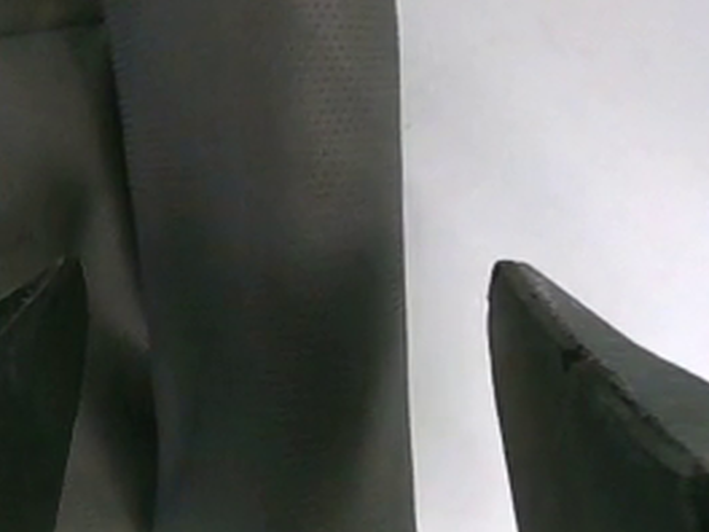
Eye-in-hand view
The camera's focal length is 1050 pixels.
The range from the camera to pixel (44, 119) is 167 mm.
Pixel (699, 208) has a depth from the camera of 203 mm.
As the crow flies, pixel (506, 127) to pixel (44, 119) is 82 mm.
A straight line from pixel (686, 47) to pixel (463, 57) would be 44 mm long.
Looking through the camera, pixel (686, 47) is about 198 mm away.
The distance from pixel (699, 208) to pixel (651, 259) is 14 mm.
